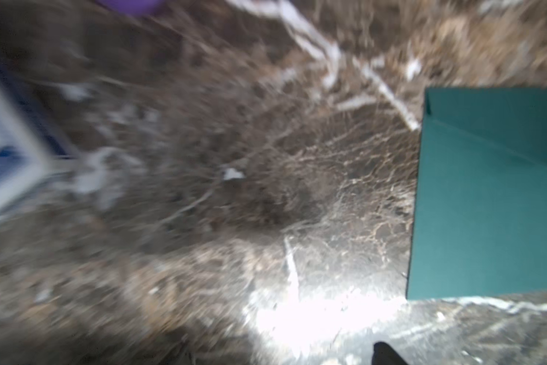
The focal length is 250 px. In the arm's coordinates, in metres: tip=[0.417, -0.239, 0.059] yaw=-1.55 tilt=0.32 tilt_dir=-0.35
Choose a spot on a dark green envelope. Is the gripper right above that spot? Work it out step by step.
Dark green envelope: at (520, 213)
Going straight down, the gripper lands at: (267, 297)
Offset right in the picture: about 0.146 m
Offset up in the picture: about 0.041 m
Picture right, in the arm's axes = (cos(yaw), sin(yaw)) = (cos(-1.55), sin(-1.55)) = (0.021, -1.000)
Picture up, in the arm's axes = (-sin(yaw), cos(yaw)) = (1.000, 0.021)
Move = offset right * picture right + offset up * picture up = 0.146 * (0.021, -1.000) + 0.041 * (1.000, 0.021) = (0.044, -0.145) m
Goal = tip + move = (0.417, -0.239) + (0.044, -0.145) = (0.461, -0.384) m
Length of the move = sqrt(0.044^2 + (-0.145)^2) = 0.152 m
Lined up (within 0.02 m)? 0.152 >= 0.02, so no
